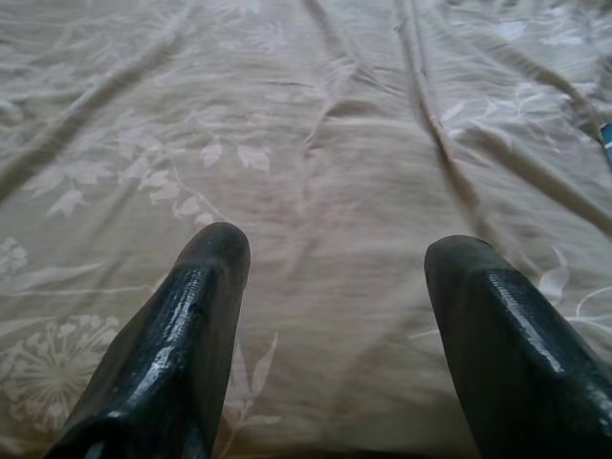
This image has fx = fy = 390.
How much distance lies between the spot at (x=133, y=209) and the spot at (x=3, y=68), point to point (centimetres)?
27.2
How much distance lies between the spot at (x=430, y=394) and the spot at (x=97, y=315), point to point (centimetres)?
25.0
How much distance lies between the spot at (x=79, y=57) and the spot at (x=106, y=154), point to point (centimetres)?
17.2
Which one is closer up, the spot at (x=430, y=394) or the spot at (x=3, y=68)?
spot at (x=430, y=394)
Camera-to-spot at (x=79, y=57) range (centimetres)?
45.6
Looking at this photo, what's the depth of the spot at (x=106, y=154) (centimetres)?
37.3
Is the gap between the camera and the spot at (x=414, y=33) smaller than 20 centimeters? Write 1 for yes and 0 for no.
0
